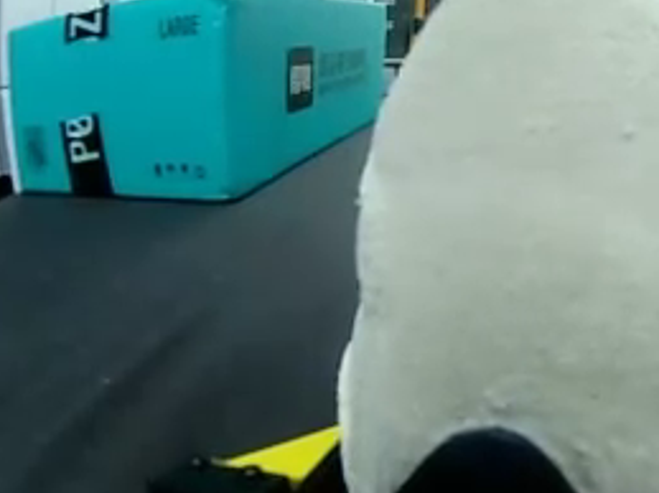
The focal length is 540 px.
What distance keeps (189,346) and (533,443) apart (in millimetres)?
182

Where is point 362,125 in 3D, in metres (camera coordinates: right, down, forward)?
(0.037, -0.148, 0.654)

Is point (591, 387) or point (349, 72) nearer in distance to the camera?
point (591, 387)

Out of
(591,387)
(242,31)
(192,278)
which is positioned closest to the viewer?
(591,387)

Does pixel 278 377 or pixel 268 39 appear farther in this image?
pixel 268 39

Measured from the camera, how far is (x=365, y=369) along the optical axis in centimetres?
8.0

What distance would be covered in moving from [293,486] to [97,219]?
0.36 m

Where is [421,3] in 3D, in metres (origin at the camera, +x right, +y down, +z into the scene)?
(0.364, -1.139, 2.323)

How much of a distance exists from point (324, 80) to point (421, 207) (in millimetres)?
483

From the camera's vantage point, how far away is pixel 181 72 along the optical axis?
37.5cm

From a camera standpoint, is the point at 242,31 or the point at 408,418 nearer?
the point at 408,418

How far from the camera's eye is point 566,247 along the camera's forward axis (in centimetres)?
6.0

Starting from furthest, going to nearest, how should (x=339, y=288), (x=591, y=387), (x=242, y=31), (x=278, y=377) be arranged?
(x=242, y=31) > (x=339, y=288) > (x=278, y=377) > (x=591, y=387)

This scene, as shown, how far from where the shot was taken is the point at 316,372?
0.646ft

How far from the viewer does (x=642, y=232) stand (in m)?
0.06

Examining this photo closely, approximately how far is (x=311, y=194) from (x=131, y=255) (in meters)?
0.15

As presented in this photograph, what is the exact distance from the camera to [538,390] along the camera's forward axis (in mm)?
62

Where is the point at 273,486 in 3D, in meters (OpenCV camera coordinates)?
(-0.011, 0.036, 0.078)

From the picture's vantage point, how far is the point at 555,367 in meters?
0.06

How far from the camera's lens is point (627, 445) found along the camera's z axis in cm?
5.8

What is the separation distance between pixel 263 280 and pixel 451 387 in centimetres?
21.2

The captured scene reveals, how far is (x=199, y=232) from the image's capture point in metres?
0.35
